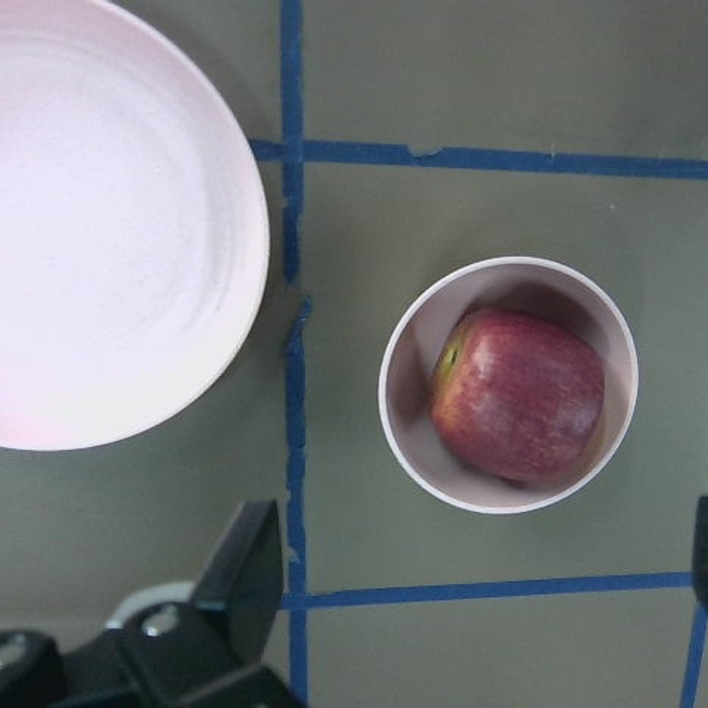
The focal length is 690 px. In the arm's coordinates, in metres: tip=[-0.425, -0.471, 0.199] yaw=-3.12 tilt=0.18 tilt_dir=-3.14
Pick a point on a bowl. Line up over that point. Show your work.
Bowl: at (394, 427)
Where the gripper would land: (404, 361)
Gap right in the image ≈ -0.008 m
Gap up in the image ≈ -0.027 m
Image right, in the arm's axes = (cos(yaw), sin(yaw)) = (cos(-3.12), sin(-3.12)) = (-1.000, -0.022)
Image up, in the arm's axes = (-sin(yaw), cos(yaw)) = (0.022, -1.000)
Move = gap right × image right + gap up × image up = -0.008 × (-1.000, -0.022) + (-0.027) × (0.022, -1.000) = (0.007, 0.027) m
Target = tip + move = (-0.425, -0.471) + (0.007, 0.027) = (-0.418, -0.444) m
Distance to move = √(0.007² + 0.027²) = 0.028 m
Lined up before moving (within 0.02 m)? 0.028 ≥ 0.02, so no
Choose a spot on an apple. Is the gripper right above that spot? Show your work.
Apple: at (518, 396)
Where the gripper would land: (404, 361)
Gap right in the image ≈ 0.044 m
Gap up in the image ≈ -0.009 m
Image right, in the arm's axes = (cos(yaw), sin(yaw)) = (cos(-3.12), sin(-3.12)) = (-1.000, -0.022)
Image up, in the arm's axes = (-sin(yaw), cos(yaw)) = (0.022, -1.000)
Move = gap right × image right + gap up × image up = 0.044 × (-1.000, -0.022) + (-0.009) × (0.022, -1.000) = (-0.044, 0.008) m
Target = tip + move = (-0.425, -0.471) + (-0.044, 0.008) = (-0.469, -0.463) m
Distance to move = √((-0.044)² + 0.008²) = 0.045 m
Lined up (within 0.02 m)? 0.045 ≥ 0.02, so no
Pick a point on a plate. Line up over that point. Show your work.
Plate: at (84, 221)
Where the gripper would land: (404, 361)
Gap right in the image ≈ -0.142 m
Gap up in the image ≈ 0.066 m
Image right, in the arm's axes = (cos(yaw), sin(yaw)) = (cos(-3.12), sin(-3.12)) = (-1.000, -0.022)
Image up, in the arm's axes = (-sin(yaw), cos(yaw)) = (0.022, -1.000)
Move = gap right × image right + gap up × image up = -0.142 × (-1.000, -0.022) + 0.066 × (0.022, -1.000) = (0.143, -0.063) m
Target = tip + move = (-0.425, -0.471) + (0.143, -0.063) = (-0.282, -0.534) m
Distance to move = √(0.143² + (-0.063)²) = 0.156 m
Lined up before moving (within 0.02 m)? 0.156 ≥ 0.02, so no
